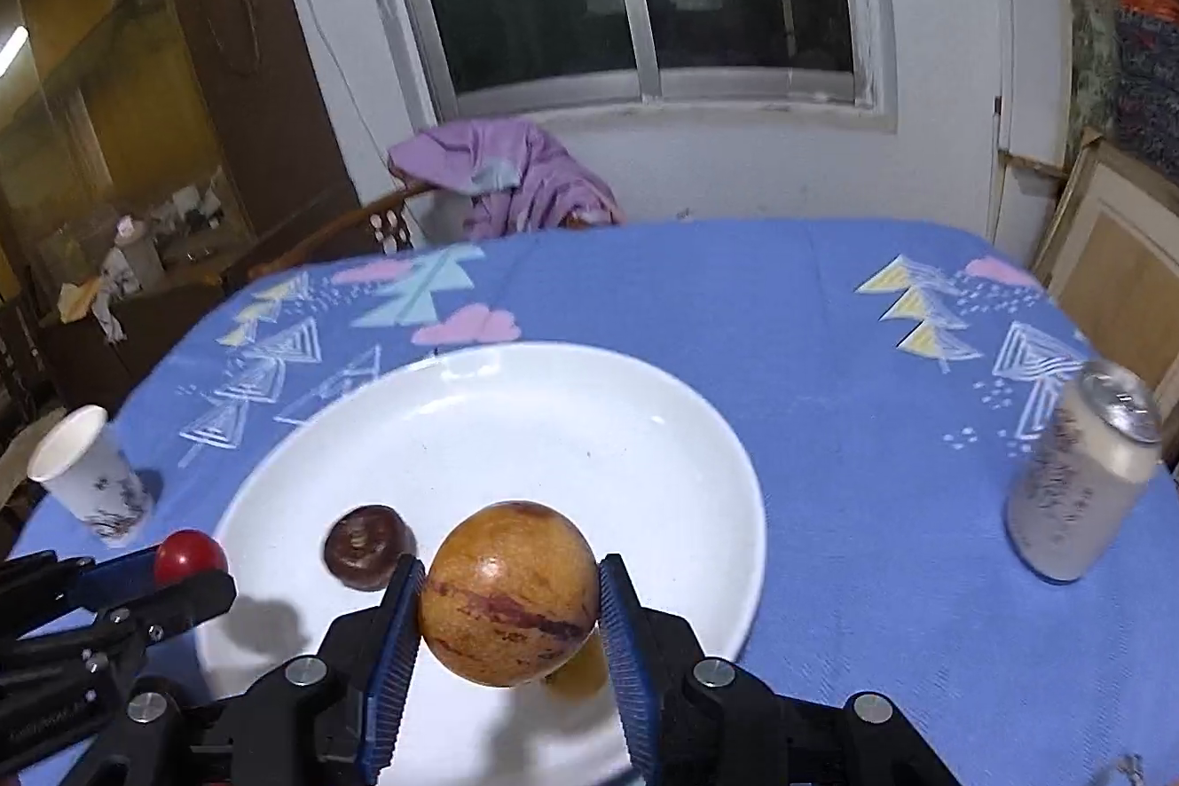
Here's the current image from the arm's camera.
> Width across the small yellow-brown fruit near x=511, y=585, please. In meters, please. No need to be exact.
About 0.04 meters.
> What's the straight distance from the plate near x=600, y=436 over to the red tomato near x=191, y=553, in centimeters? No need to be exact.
About 20 centimeters.
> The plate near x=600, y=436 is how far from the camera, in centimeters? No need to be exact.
About 28 centimeters.
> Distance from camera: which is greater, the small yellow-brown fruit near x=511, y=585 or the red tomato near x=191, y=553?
The red tomato.
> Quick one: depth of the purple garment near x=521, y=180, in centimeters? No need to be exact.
About 94 centimeters.
